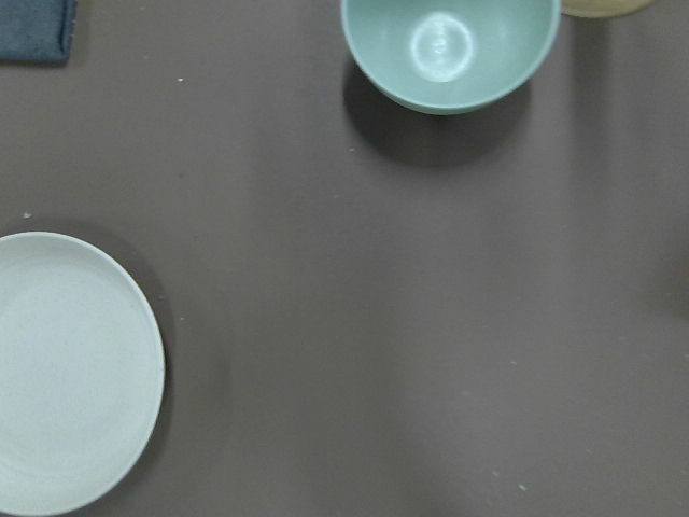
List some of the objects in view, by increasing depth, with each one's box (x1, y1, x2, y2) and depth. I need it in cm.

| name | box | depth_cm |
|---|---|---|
| light green bowl | [341, 0, 560, 114] | 36.0 |
| white plate | [0, 233, 165, 516] | 37.6 |
| blue folded cloth | [0, 0, 76, 62] | 39.2 |

